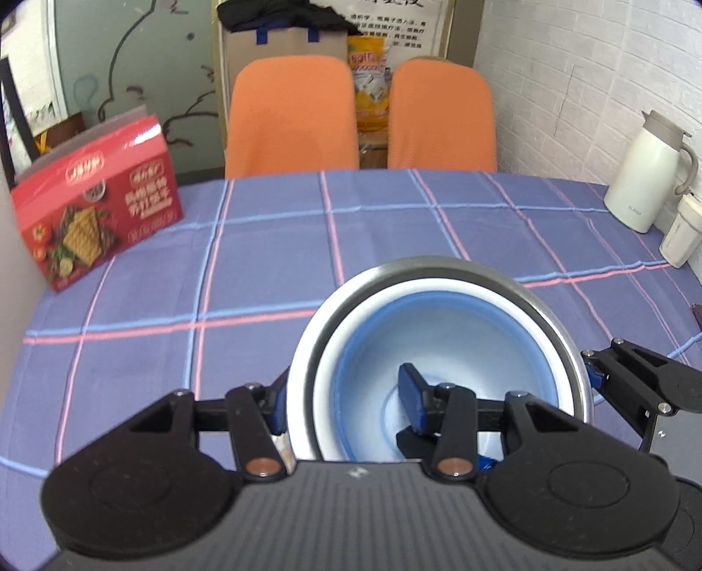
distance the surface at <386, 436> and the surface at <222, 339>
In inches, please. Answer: approx. 8.1 inches
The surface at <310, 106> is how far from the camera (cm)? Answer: approx. 77.3 centimetres
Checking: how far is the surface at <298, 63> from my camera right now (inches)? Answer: approx. 28.0 inches
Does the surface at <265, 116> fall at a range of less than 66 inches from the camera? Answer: yes
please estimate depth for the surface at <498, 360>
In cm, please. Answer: approx. 14.7 centimetres
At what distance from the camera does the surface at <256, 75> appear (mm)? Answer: approx. 711 millimetres
